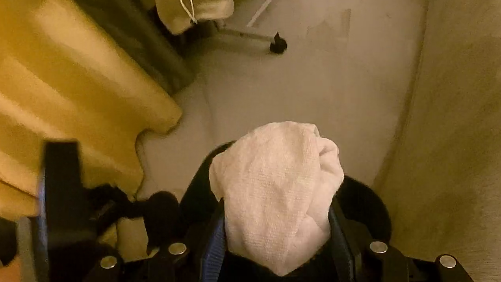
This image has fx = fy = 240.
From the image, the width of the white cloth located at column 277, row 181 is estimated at 0.06m.
